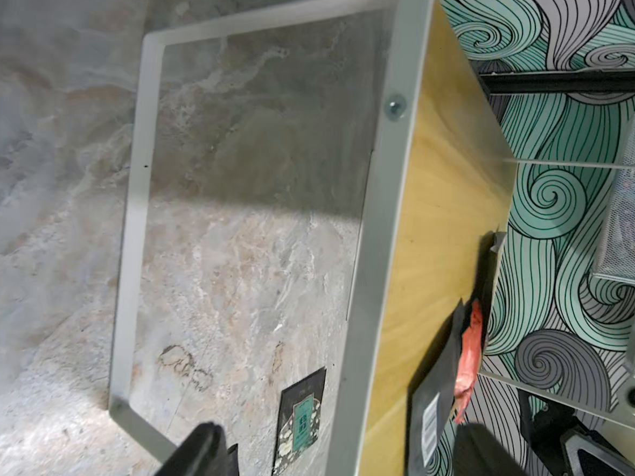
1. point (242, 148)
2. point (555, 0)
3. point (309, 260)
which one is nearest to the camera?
point (242, 148)

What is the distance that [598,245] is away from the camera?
0.613m

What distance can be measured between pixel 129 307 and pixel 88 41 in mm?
134

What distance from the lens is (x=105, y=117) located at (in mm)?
195

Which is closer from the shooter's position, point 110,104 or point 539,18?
point 110,104

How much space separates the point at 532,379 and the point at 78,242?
84.3 cm

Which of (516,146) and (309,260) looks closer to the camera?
(309,260)

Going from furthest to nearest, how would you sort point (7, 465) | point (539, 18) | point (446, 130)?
point (539, 18) → point (7, 465) → point (446, 130)

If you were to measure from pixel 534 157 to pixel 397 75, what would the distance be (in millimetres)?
777

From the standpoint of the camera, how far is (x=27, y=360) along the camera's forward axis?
0.186 m

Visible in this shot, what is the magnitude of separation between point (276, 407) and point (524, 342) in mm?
622

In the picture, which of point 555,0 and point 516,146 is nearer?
point 555,0

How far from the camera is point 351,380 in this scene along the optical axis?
4.72 inches

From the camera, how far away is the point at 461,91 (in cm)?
14.9

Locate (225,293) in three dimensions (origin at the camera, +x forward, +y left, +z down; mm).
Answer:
(283, 70, 40)

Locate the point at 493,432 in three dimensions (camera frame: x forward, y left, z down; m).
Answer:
(0.777, -0.391, 0.401)

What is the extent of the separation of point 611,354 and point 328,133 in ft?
2.325

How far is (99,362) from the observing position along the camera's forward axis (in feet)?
0.703

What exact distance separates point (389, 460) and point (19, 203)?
0.195 meters

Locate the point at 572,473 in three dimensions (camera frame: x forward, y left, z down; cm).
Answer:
(34.4, -25.5, 21.9)

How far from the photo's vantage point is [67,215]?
0.189 meters

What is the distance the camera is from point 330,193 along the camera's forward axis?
1.239ft

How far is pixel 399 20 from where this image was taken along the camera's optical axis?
0.364 ft
